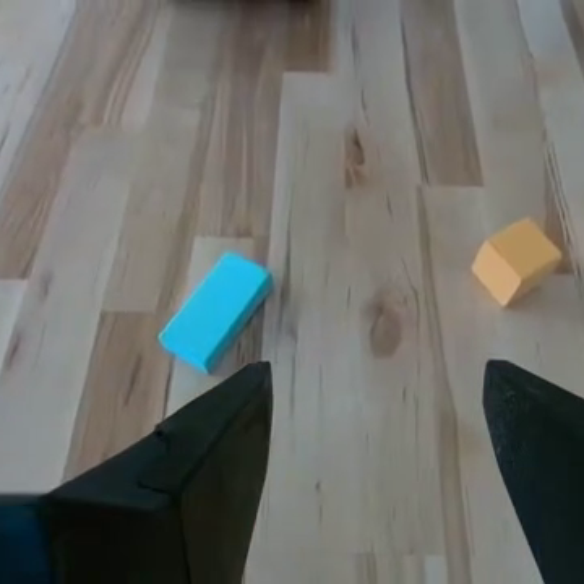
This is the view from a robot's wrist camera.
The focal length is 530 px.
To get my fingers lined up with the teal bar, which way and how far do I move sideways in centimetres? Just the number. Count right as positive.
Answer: -7.3
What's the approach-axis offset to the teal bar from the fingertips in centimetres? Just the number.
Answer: 15.2
